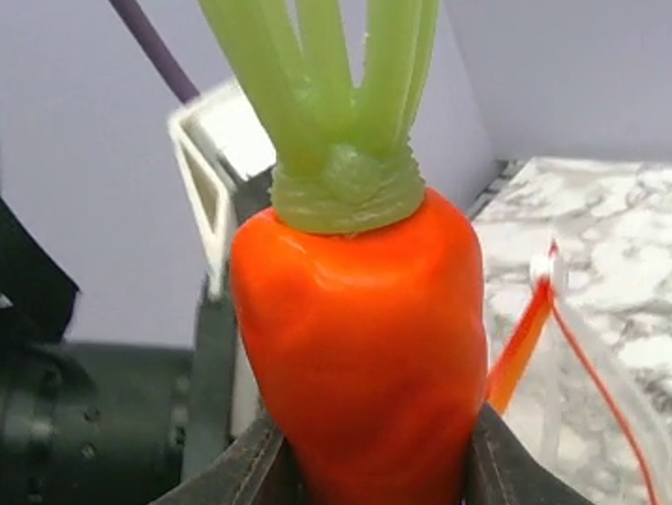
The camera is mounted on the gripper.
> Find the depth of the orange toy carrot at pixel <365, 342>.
Roughly 9.9 centimeters.
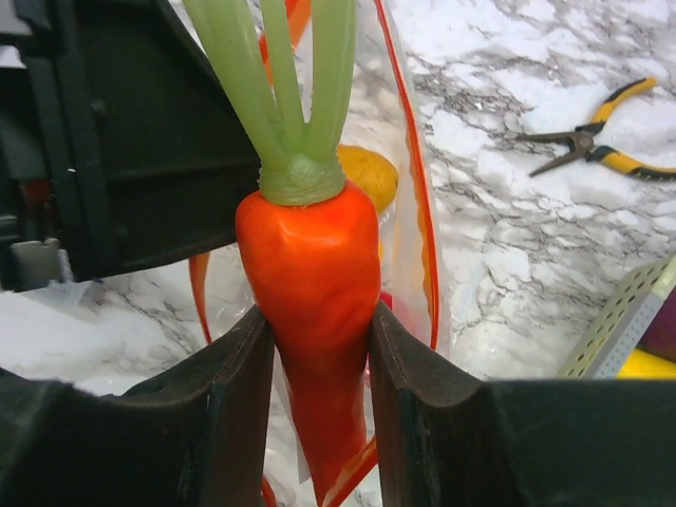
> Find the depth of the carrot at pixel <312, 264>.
Roughly 10.1 centimeters.
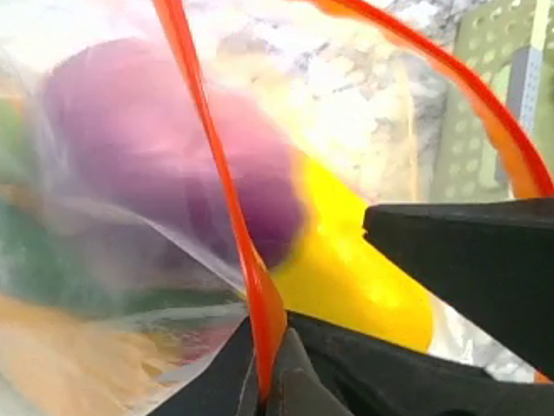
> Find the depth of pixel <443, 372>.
Roughly 11.5 centimeters.
